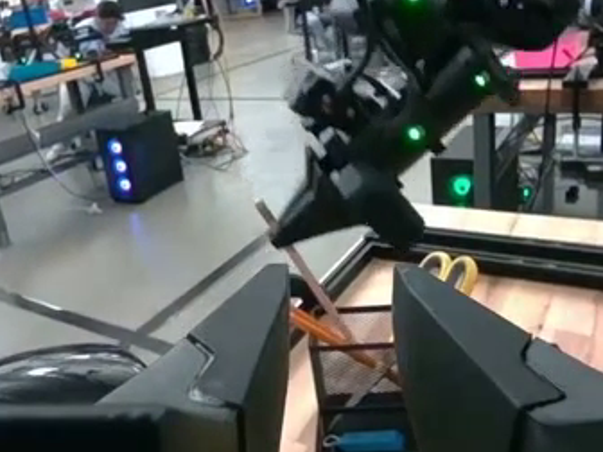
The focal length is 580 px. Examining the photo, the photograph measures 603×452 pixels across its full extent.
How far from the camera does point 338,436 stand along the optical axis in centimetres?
46.9

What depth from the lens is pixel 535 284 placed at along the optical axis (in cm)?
68.2

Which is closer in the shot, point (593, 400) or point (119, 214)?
point (593, 400)

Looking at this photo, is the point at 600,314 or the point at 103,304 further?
the point at 103,304

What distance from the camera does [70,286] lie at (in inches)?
110.85

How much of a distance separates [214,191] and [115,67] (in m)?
1.070

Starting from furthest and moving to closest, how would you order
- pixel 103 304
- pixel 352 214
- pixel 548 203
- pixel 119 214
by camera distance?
pixel 119 214, pixel 103 304, pixel 548 203, pixel 352 214

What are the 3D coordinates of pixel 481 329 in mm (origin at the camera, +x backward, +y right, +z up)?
(-78, 24, -14)

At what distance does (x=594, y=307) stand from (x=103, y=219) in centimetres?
331.5

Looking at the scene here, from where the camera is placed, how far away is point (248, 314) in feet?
0.273

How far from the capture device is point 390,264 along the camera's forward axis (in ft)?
2.506

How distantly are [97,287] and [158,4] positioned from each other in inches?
95.17

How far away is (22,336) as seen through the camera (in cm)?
240.0

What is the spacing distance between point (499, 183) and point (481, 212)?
1.085 metres

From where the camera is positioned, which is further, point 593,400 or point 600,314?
point 600,314

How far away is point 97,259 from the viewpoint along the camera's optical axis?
3060mm

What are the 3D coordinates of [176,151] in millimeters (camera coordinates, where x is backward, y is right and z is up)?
(-3886, -840, 504)

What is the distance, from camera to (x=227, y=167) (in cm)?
418.6

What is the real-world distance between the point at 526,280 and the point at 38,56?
3525 millimetres

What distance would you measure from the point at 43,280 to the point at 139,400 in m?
3.107

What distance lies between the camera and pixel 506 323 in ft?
0.260

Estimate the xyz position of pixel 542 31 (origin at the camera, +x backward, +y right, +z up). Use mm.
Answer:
(-384, 163, 131)

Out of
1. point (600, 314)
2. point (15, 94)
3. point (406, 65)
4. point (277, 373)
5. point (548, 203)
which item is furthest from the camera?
point (15, 94)
